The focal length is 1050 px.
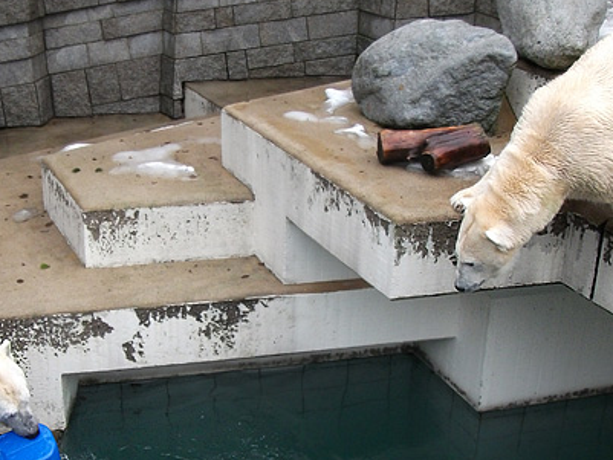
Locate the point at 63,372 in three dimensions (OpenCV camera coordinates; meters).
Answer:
(-1.41, 0.83, 6.02)

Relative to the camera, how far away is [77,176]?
6852 mm

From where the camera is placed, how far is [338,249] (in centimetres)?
583

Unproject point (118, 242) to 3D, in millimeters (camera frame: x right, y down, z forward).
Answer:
(-1167, 76, 6456)

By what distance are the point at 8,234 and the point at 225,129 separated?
63.1 inches

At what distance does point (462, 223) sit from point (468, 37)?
2.15 metres

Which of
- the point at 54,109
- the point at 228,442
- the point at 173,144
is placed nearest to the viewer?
the point at 228,442

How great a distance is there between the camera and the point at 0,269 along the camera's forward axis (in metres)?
6.37

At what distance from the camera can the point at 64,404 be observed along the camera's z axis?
20.0 feet

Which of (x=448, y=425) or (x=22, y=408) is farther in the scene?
(x=448, y=425)

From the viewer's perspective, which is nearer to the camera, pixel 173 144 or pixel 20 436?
pixel 20 436

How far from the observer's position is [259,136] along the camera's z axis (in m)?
6.49

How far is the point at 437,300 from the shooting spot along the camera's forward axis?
6.39 m

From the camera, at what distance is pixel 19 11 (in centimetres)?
896

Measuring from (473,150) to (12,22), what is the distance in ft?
15.7

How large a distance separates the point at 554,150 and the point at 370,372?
8.72 feet

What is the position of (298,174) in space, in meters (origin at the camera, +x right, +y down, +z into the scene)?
(-0.05, -0.32, 6.07)

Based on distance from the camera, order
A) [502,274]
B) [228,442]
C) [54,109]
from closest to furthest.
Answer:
[502,274] → [228,442] → [54,109]

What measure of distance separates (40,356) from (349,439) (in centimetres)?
186

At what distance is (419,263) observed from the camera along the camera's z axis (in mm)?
5319

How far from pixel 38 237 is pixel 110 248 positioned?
67 centimetres

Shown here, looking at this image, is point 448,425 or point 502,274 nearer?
point 502,274

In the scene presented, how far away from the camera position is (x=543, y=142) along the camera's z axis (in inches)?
181
